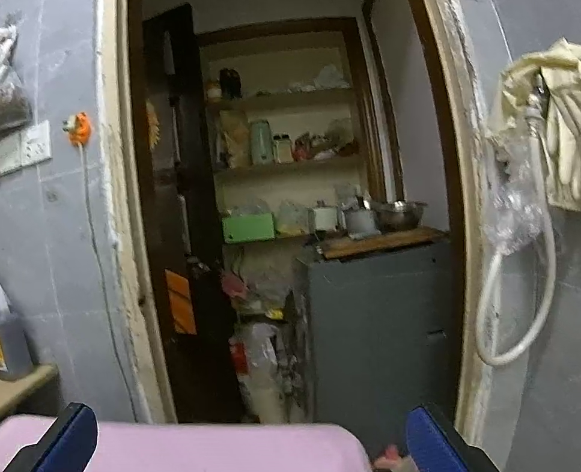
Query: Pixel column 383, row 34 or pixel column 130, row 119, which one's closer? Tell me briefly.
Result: Should be pixel column 130, row 119.
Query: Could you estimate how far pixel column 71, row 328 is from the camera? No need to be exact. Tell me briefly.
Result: Somewhere near 27 inches.
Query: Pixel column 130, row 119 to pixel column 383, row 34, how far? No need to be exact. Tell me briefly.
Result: Straight line: 54 inches.
